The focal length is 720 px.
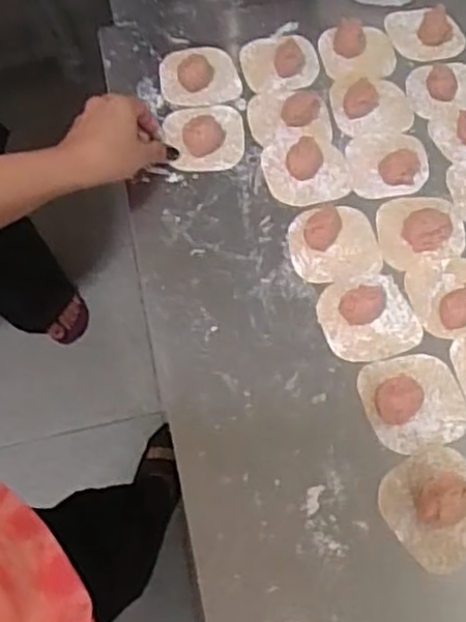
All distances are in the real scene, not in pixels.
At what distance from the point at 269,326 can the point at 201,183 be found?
0.523 ft

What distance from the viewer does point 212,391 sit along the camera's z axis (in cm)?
56.3

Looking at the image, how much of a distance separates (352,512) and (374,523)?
0.017 metres

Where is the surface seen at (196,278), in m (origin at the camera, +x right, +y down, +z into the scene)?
(-0.030, -0.028, 0.616)

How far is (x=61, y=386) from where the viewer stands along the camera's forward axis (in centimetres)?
140.6

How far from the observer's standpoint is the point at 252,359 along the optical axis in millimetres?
575

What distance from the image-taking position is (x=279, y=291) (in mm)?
606

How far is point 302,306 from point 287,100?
23.0 centimetres

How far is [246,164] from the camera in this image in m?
0.670

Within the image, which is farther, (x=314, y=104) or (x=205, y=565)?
(x=314, y=104)

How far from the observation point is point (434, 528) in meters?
0.502

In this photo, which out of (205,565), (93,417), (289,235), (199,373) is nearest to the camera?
(205,565)

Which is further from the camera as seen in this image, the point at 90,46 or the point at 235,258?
the point at 90,46

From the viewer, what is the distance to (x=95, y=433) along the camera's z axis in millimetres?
1373

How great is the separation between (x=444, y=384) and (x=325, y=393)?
9.5cm

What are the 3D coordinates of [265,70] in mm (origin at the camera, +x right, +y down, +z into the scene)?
(34, -246, 727)

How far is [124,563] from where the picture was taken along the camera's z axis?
121.7cm

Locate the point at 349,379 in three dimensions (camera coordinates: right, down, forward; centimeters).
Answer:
(9.3, 5.4, 56.3)

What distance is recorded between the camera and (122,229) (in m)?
1.499

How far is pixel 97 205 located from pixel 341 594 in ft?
3.657

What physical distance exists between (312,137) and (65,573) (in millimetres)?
444

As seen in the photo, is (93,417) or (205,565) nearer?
(205,565)

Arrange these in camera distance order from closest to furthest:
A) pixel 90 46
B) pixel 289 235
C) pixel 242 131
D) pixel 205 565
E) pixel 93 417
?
1. pixel 205 565
2. pixel 289 235
3. pixel 242 131
4. pixel 93 417
5. pixel 90 46
